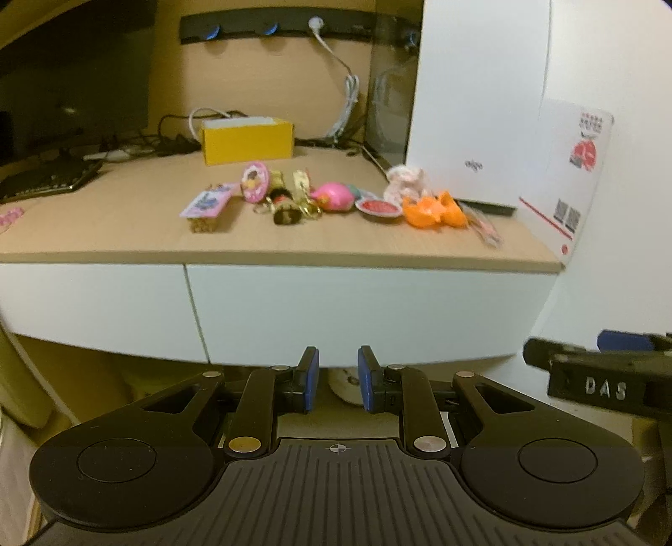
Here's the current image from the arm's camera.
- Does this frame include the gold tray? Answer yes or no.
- No
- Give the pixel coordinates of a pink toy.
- 333,196
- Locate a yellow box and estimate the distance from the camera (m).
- 246,140, 0.584 m
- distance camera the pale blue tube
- Not visible
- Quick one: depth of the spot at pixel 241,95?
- 0.704 m
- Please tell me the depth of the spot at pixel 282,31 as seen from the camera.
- 0.606 m
